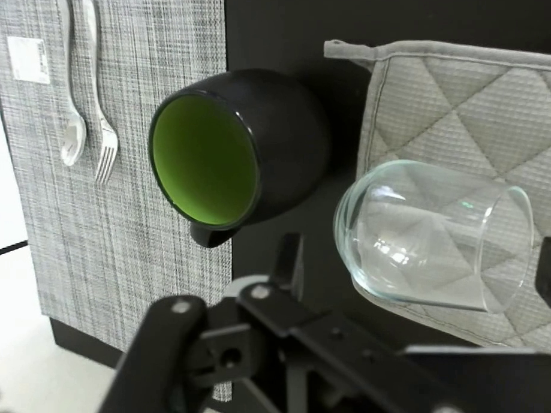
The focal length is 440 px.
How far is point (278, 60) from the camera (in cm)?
34.3
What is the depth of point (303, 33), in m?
0.327
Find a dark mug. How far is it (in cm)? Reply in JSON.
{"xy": [240, 129], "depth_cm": 24.9}
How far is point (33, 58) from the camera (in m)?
0.470
